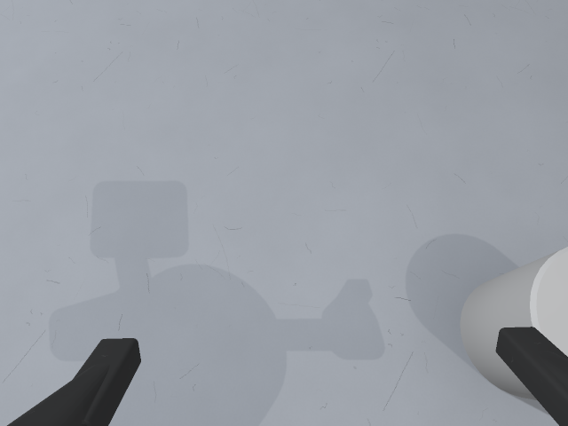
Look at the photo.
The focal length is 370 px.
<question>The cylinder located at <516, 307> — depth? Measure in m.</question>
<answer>0.128</answer>
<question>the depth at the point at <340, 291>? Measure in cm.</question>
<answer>18.6</answer>
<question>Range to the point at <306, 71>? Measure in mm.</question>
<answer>237</answer>
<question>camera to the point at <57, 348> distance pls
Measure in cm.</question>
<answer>18.4</answer>
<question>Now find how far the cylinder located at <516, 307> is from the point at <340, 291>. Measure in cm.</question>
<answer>7.8</answer>
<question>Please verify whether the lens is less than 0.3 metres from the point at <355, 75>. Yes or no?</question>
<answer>yes</answer>
